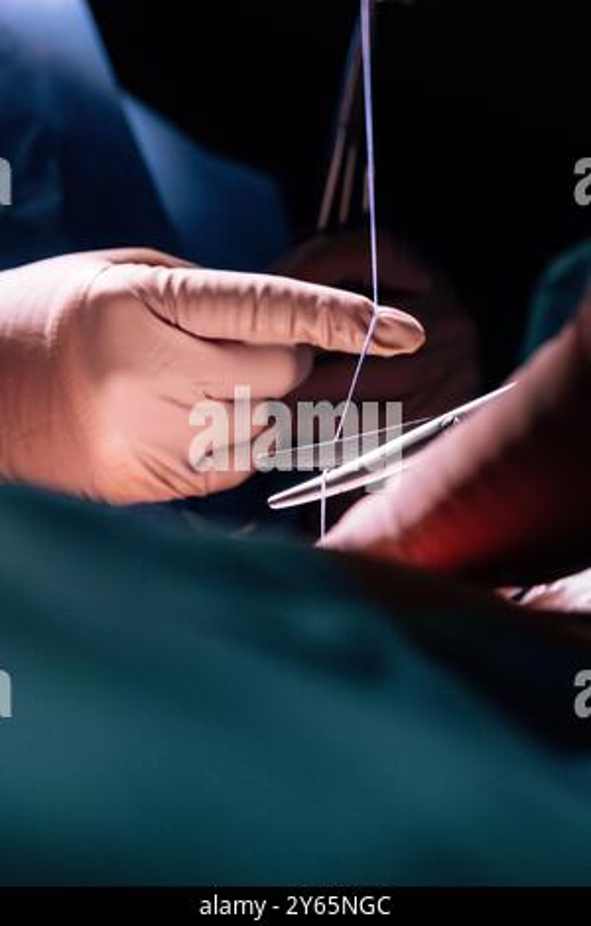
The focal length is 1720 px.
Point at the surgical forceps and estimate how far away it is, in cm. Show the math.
Location: (379, 458)
Edges: (276, 509), (513, 385)
Size in the image = √((513 - 276)² + (509 - 385)²) = 267 px
True size ≈ 8.0 cm
Depth = focal length · true size / size in the image = 1720 · 8.0 / 267 = 51.5 cm
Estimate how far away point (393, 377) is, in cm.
53.3
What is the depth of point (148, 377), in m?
0.553
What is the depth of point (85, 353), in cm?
54.4
